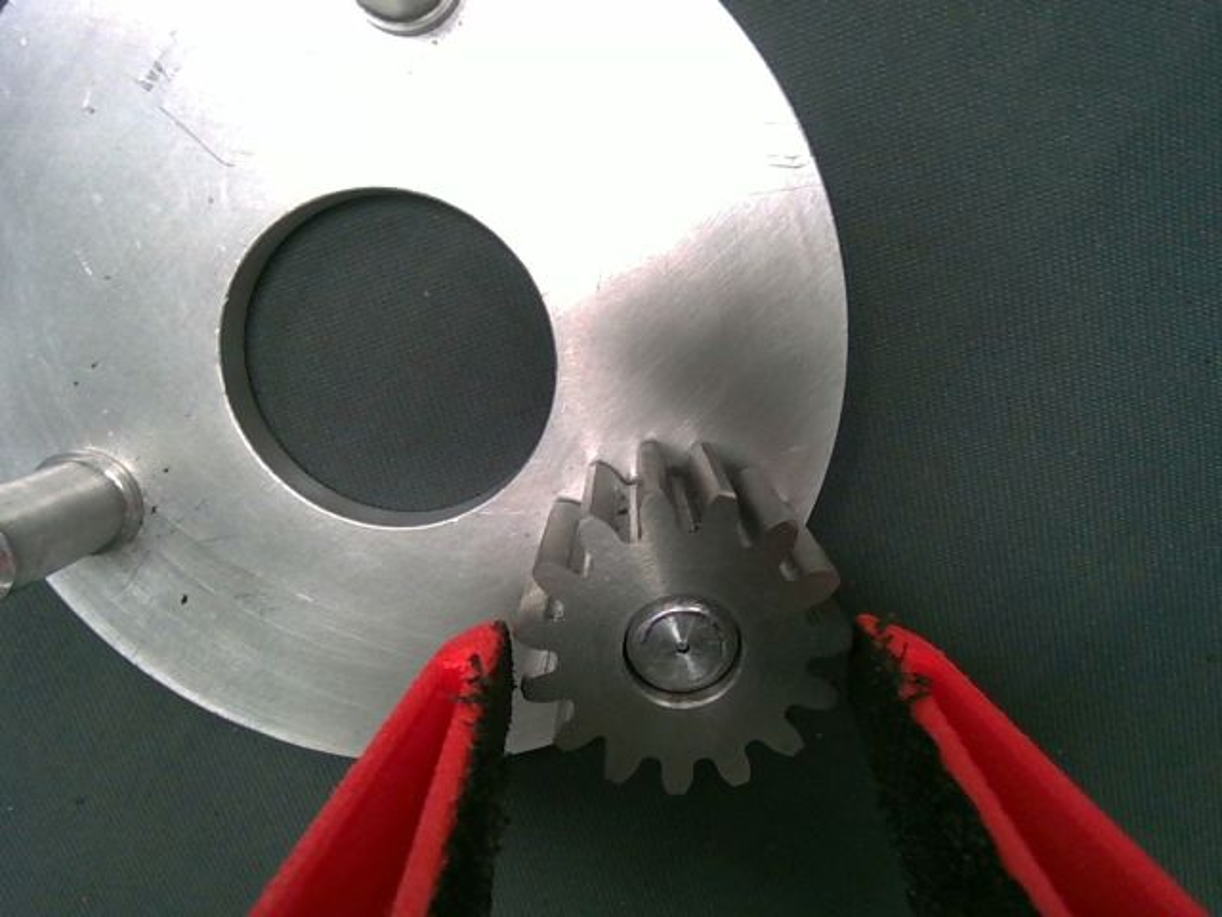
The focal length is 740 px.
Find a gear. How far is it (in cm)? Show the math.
Position in the image: (676, 606)
Edges: (533, 575), (811, 658)
Apparent span = √((811 − 533)² + (658 − 575)²) = 290 px
Physical span ≈ 3.5 cm
Depth = focal length × physical span ÷ apparent span = 740 × 3.5 ÷ 290 = 8.9 cm
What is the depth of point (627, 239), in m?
0.105
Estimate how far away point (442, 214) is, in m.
0.109
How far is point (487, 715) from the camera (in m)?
0.077
